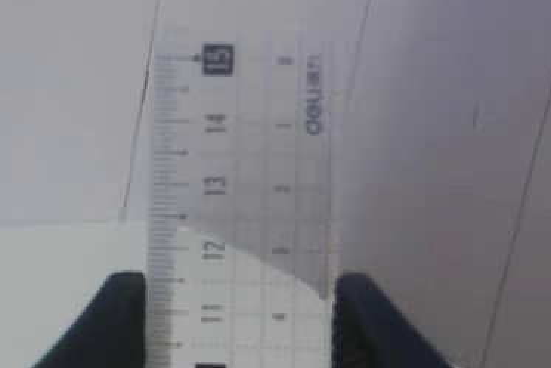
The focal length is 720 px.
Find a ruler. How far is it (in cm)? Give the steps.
Location: (243, 271)
Edge pixels: (148, 271), (335, 275)
Apparent size = √((335 − 148)² + (275 − 271)²) = 187 px
Real size ≈ 3.0 cm
Distance = focal length × real size / apparent size = 720 × 3.0 / 187 = 11.6 cm
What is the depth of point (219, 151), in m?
0.116
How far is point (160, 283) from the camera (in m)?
0.114
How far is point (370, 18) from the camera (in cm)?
116.9
